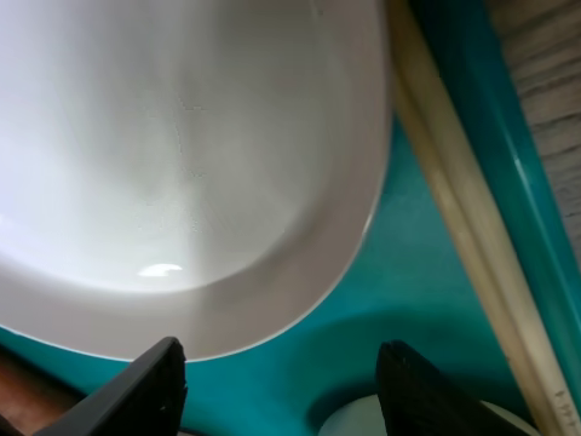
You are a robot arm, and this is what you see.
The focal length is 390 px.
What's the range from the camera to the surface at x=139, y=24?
That's 9.4 cm.
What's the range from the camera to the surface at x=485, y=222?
That's 10.7 cm.
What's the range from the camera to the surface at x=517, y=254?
That's 11.4 cm.
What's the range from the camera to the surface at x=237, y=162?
That's 11.2 cm.
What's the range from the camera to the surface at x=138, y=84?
That's 10.4 cm.
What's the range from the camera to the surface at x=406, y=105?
That's 9.4 cm.
